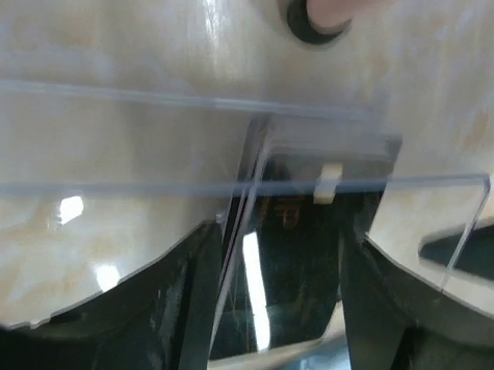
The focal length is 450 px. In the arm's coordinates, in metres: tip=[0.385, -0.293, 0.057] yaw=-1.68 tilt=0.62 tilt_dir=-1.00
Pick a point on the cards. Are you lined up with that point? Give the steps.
Cards: at (287, 271)
Going straight down, the gripper lands at: (273, 231)
Error right in the picture ≈ 0.005 m
Error up in the picture ≈ -0.019 m
Picture right, in the arm's axes = (cos(yaw), sin(yaw)) = (cos(-1.68), sin(-1.68)) = (-0.109, -0.994)
Picture up, in the arm's axes = (-sin(yaw), cos(yaw)) = (0.994, -0.109)
Move = error right × picture right + error up × picture up = 0.005 × (-0.109, -0.994) + (-0.019) × (0.994, -0.109) = (-0.019, -0.003) m
New position = tip + move = (0.385, -0.293) + (-0.019, -0.003) = (0.366, -0.296) m
Length of the move = √((-0.019)² + (-0.003)²) = 0.019 m
Lined up (within 0.02 m)? 0.019 < 0.02, so yes
